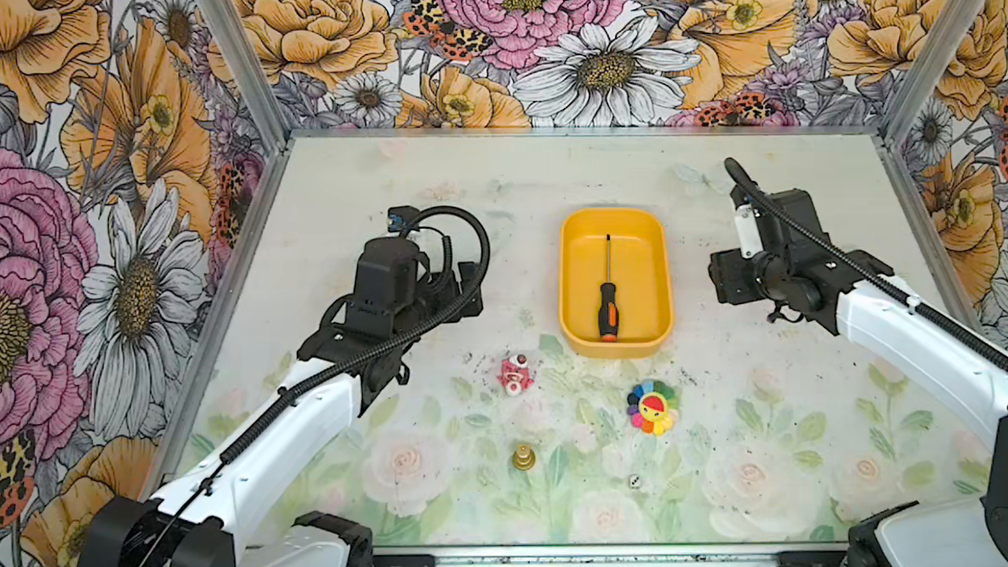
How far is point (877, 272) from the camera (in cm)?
61.7
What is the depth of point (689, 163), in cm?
119.2
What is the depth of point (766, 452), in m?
0.860
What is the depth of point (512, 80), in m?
1.190
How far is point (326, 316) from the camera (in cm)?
65.8
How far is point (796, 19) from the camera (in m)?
1.097
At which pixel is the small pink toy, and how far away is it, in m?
(515, 377), 0.880 m
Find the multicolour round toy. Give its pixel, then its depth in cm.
(652, 405), 88.0 cm
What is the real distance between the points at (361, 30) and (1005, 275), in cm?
109.9
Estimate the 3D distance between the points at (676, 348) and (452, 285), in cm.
37.2
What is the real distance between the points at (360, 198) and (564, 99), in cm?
41.6
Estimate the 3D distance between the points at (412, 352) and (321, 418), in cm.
40.9
